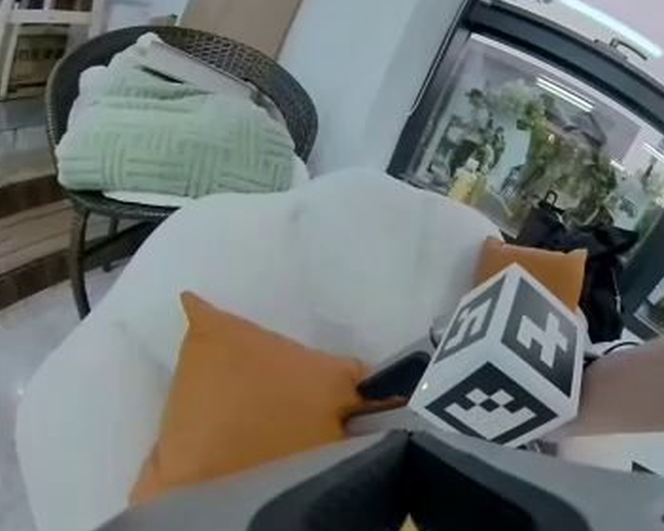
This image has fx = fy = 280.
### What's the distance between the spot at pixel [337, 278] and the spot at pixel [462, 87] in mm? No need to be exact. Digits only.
892

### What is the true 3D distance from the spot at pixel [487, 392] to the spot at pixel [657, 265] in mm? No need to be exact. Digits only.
988

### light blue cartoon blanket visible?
no

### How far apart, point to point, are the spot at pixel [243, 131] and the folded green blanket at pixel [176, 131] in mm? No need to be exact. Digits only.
98

